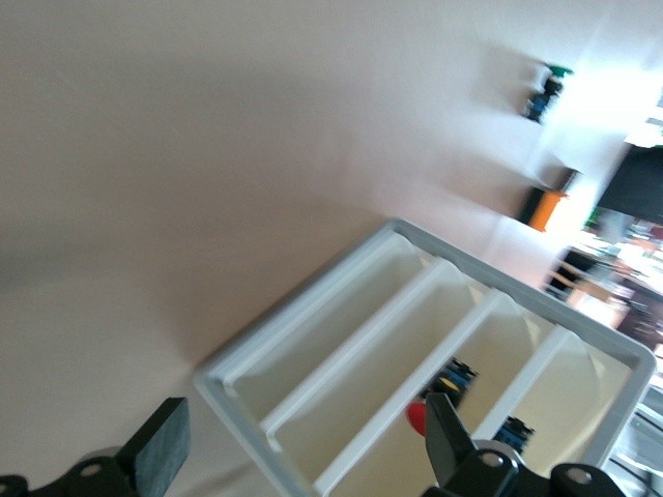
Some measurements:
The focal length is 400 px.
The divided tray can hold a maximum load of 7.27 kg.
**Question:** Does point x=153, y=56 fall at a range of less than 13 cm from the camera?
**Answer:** No.

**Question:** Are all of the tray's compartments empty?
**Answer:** No, there are small objects in some of the compartments.

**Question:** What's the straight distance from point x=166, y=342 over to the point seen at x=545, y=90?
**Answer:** Approx. 62.9 cm.

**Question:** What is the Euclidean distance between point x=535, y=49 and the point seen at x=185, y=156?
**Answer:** Approx. 49.9 cm.

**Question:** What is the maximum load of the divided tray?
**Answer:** The divided tray can hold a maximum load of 7.27 kg.

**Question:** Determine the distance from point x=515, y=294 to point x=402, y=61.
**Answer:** Approx. 25.3 cm.

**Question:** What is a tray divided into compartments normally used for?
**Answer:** It is normally used for sorting and holding small items separately.

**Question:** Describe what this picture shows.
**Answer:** A tilted view shows a pale divided tray with a grey rim and a few small objects in it on a light surface, with dark gripper fingers at the bottom and a bright, cluttered background at the right.

